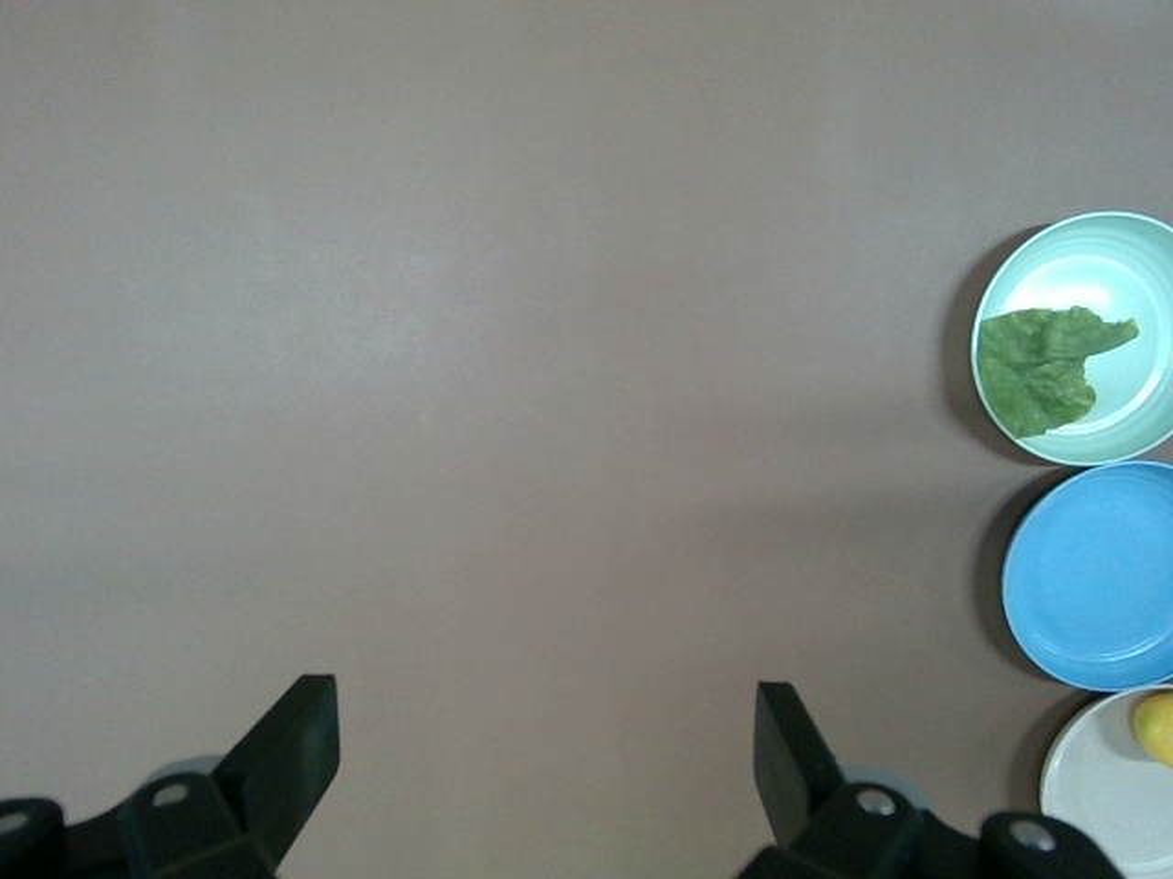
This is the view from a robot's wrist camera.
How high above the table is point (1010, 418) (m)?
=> It's 0.019m up.
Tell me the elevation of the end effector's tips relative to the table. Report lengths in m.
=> The drop is 0.432m.
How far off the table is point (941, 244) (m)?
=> It's 0.000m up.
